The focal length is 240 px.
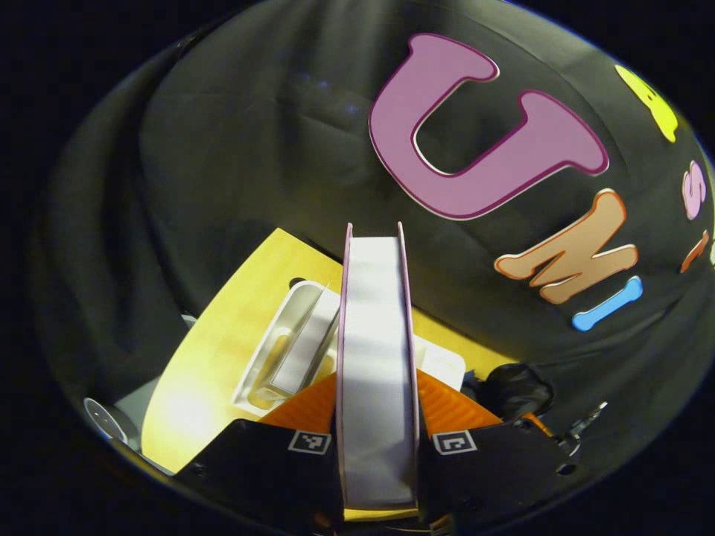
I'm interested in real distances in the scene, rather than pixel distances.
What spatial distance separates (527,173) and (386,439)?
0.970 ft

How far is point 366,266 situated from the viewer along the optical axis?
0.426 feet

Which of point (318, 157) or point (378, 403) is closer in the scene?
point (378, 403)

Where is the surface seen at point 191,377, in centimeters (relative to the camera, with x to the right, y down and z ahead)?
(-29.6, 21.2, 29.9)

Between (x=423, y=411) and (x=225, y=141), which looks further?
(x=225, y=141)

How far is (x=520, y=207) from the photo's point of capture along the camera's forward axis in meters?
0.310

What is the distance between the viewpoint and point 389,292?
12.0 cm

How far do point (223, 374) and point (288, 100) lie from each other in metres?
0.530

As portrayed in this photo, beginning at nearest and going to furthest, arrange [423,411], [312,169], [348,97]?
[423,411]
[348,97]
[312,169]

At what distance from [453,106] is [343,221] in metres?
0.313

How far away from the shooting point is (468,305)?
0.536m

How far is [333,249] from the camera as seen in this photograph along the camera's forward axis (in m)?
0.551

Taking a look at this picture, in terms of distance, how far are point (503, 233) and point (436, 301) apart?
27.0 centimetres

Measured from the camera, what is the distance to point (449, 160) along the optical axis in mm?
301

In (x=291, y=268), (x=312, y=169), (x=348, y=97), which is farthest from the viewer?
(x=291, y=268)

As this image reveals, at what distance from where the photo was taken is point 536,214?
306 millimetres

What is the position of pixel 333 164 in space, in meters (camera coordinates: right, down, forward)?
(-0.044, -0.198, 0.368)

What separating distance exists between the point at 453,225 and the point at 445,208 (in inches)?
3.04

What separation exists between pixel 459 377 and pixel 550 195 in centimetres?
38.8

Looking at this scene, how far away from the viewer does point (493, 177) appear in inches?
9.41

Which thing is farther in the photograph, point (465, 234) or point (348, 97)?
point (465, 234)

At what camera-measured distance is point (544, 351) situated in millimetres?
632

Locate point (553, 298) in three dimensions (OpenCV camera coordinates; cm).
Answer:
(48.7, 8.5, 44.3)
